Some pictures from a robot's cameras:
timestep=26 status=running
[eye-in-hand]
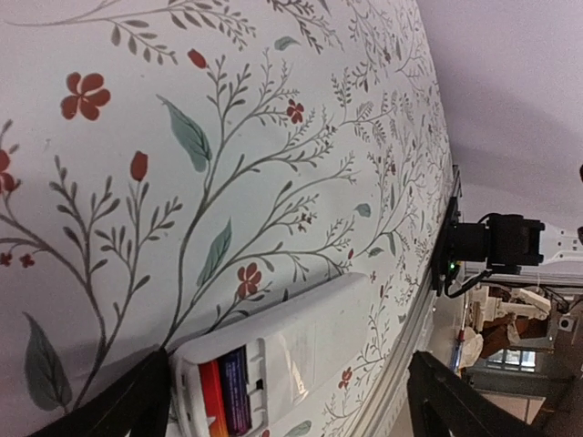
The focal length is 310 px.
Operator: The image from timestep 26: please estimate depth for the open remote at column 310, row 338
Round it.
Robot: Roughly 14 centimetres.
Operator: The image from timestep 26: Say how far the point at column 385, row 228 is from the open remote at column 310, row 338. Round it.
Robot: I get 14 centimetres.
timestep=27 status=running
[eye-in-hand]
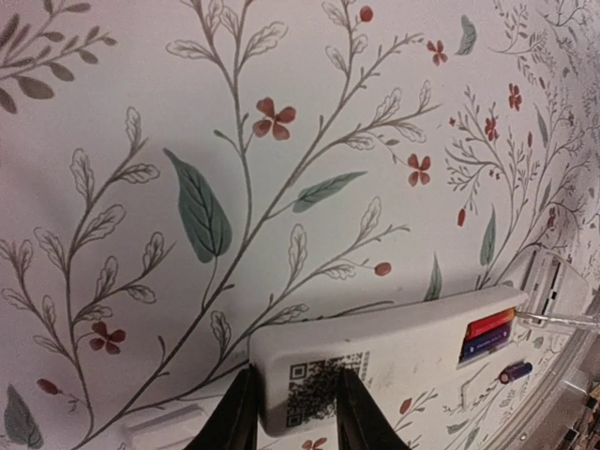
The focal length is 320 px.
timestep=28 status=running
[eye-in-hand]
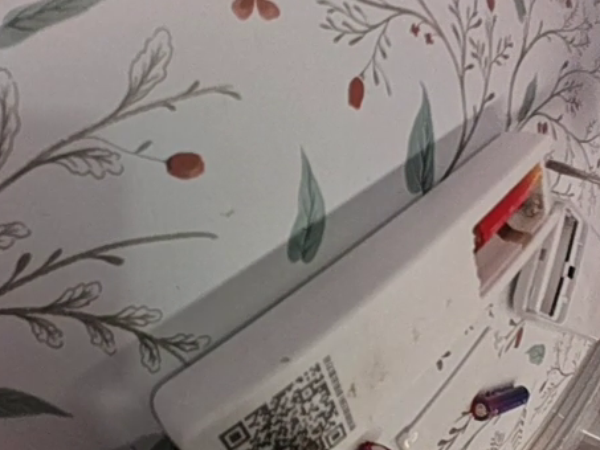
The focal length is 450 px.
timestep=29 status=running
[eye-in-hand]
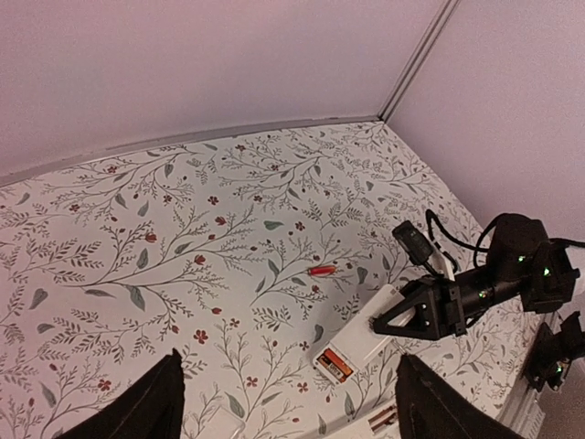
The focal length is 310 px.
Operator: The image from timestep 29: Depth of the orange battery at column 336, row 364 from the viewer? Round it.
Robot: 35 centimetres, roughly.
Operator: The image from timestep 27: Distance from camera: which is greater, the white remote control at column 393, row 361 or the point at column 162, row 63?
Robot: The farther one is the white remote control at column 393, row 361.
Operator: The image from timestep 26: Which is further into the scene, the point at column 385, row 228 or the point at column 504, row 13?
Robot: The point at column 504, row 13 lies farther out.
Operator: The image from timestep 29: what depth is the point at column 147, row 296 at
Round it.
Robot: Its depth is about 34 centimetres.
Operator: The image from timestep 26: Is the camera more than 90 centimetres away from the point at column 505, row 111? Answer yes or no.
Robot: no
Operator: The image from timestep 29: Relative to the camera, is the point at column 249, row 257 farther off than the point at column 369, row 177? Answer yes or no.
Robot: no
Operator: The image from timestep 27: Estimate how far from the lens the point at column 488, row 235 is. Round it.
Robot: The depth is 15 centimetres.
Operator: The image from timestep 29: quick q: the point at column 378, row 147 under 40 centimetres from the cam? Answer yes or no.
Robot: no
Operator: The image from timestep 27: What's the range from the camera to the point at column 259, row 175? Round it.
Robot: It's 10 centimetres away.
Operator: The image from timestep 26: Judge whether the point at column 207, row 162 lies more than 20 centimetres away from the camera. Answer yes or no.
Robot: no
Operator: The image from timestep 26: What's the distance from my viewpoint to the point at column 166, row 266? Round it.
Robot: 10 centimetres, roughly.
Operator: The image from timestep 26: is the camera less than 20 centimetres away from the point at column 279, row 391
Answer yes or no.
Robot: yes
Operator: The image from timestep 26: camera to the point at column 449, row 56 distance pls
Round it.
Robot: The depth is 47 centimetres.
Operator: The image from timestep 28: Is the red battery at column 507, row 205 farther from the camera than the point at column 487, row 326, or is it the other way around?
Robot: My answer is the point at column 487, row 326.
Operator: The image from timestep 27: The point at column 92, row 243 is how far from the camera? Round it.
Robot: About 8 centimetres.
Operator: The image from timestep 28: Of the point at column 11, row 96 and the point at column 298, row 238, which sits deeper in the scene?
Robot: The point at column 298, row 238 is the farther one.
